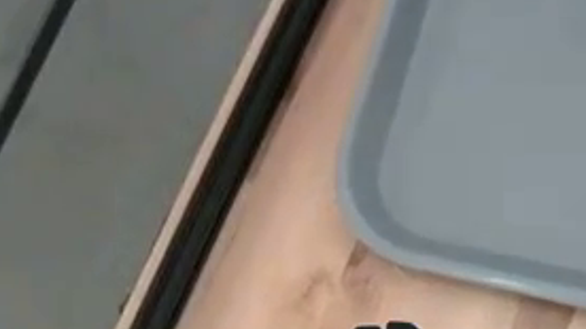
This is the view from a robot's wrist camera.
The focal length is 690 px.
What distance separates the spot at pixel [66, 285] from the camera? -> ~164.8 cm
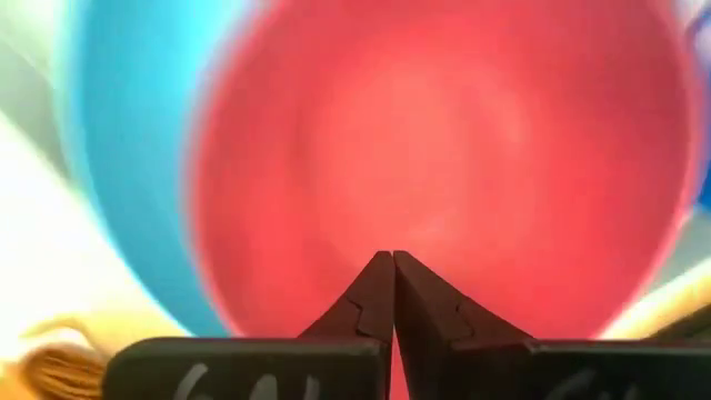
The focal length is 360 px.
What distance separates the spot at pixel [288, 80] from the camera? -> ~16.2 cm
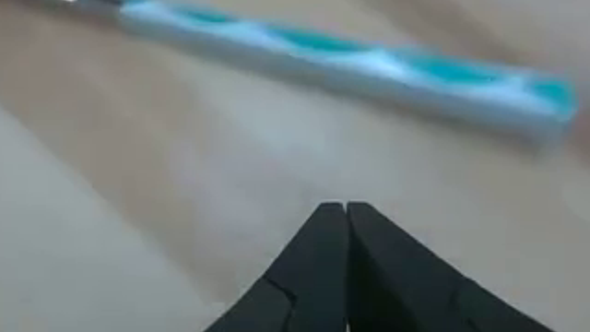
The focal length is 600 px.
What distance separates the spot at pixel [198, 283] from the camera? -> ~13.6 cm
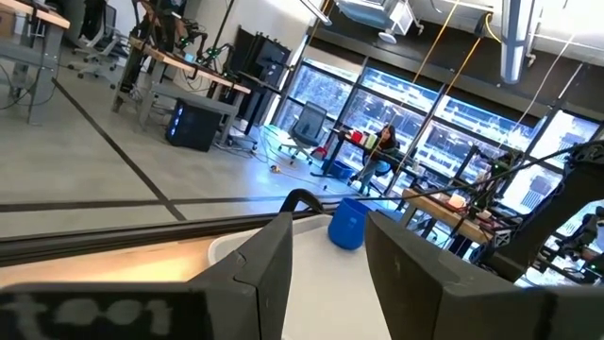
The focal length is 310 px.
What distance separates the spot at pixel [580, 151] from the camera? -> ~50.3 cm
